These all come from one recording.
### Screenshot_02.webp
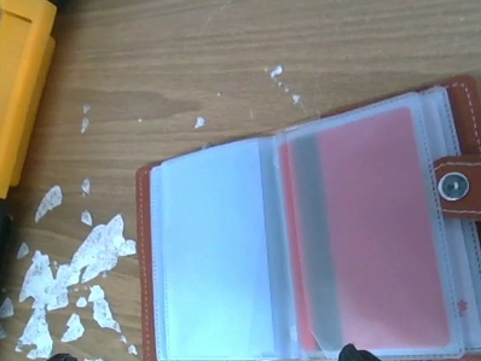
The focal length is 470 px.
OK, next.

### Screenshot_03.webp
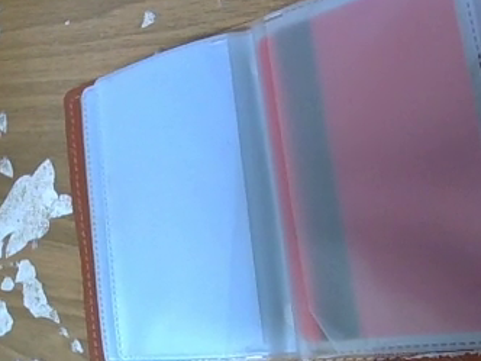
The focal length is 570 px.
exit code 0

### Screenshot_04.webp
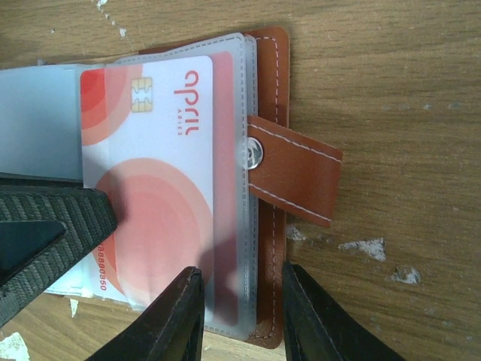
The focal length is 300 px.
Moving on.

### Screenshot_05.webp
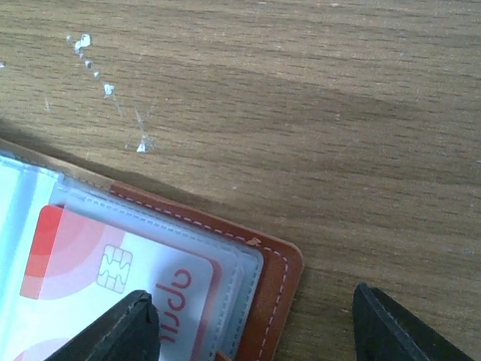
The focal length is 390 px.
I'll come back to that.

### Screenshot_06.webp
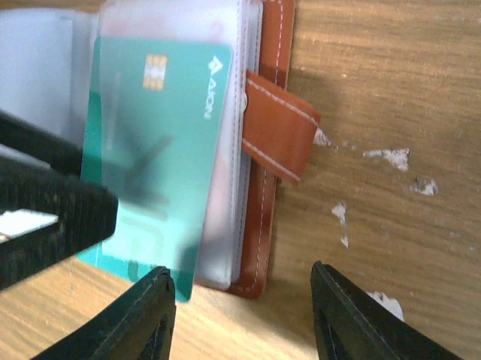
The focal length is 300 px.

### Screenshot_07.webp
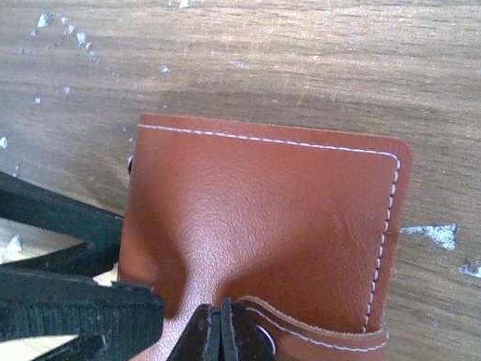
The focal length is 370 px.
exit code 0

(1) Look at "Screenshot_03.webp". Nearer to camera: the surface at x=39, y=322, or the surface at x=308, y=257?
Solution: the surface at x=308, y=257
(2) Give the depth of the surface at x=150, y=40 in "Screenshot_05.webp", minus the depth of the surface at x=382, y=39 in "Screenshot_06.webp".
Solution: 2.8 cm
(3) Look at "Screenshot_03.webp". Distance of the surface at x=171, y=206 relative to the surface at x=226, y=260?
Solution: 2.5 cm
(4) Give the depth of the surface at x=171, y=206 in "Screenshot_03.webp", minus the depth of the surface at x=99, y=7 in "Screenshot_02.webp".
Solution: -12.7 cm
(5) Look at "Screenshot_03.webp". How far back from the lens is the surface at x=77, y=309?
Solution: 20.3 cm
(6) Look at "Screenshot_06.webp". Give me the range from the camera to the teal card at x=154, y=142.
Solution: 9.8 cm
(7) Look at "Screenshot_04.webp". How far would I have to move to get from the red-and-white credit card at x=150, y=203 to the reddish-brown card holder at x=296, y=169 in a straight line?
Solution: 5.1 cm
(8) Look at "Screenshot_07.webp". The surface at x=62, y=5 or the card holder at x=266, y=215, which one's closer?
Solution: the card holder at x=266, y=215
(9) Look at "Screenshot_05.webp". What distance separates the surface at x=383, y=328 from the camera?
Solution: 7.7 cm
